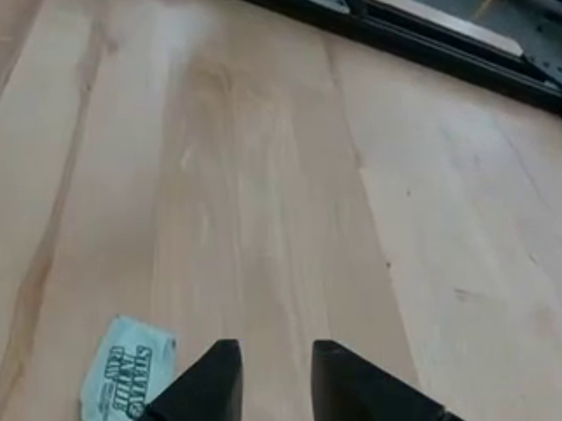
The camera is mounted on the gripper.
remaining TCP advance to the sachet near [124, 381]?

9.8 centimetres

Relative to my gripper, is the sachet near [124, 381] on the left or the right?

Left

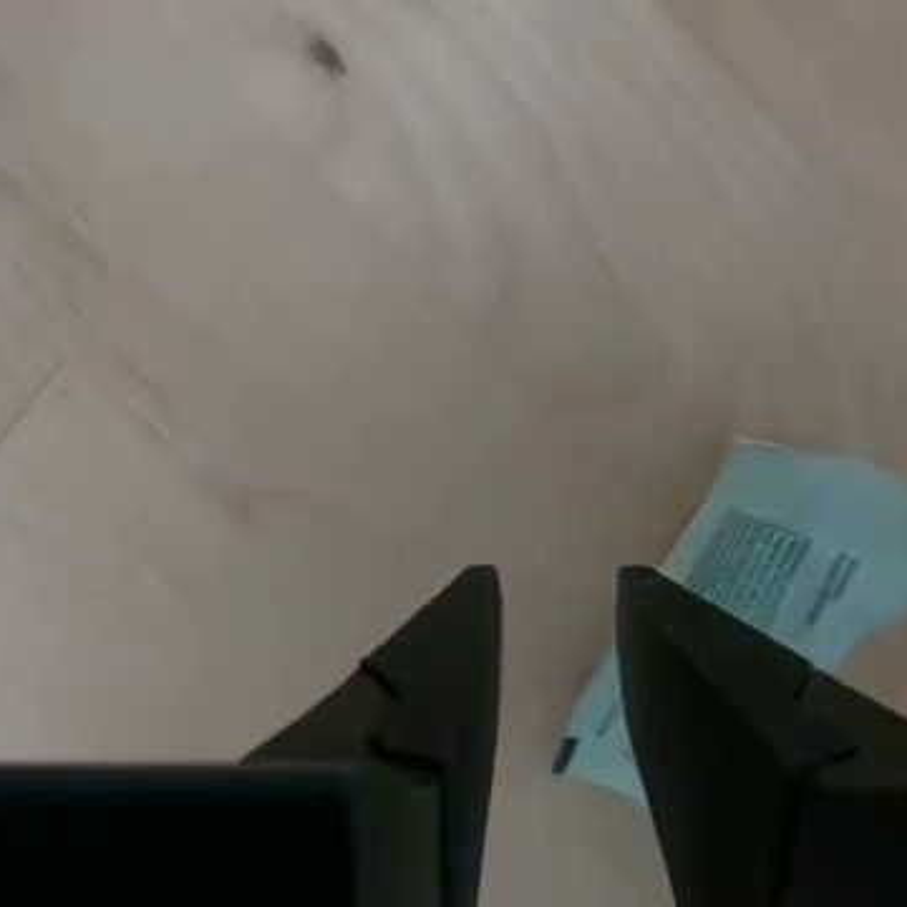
remaining TCP advance to the flat sachet near [764, 560]?

0.9 centimetres

Relative to my gripper, is the flat sachet near [764, 560] on the left or the right?

Right

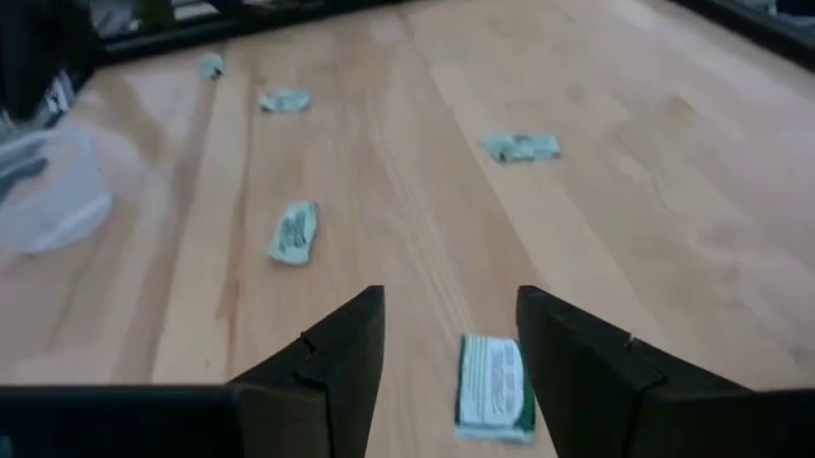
remaining TCP advance to the sachet near [496, 383]?

7.0 centimetres

Relative to my gripper, is the sachet near [496, 383] on the left or the right?

Right

